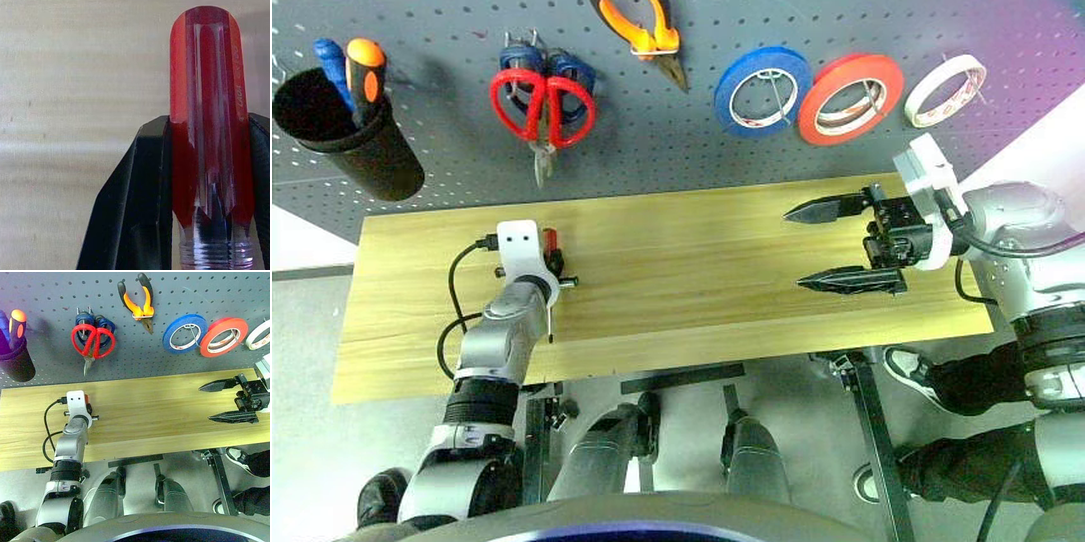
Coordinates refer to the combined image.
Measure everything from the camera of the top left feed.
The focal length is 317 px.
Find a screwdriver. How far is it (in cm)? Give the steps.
Location: (210, 144)
Opposite edges: (173, 147), (249, 146)
Apparent span = √((249 - 173)² + (147 - 146)²) = 76 px
Real span ≈ 2.1 cm
Depth = focal length · real span / apparent span = 317 · 2.1 / 76 = 8.8 cm
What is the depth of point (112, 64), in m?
0.12
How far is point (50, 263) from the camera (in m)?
0.10
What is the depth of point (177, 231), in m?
0.09
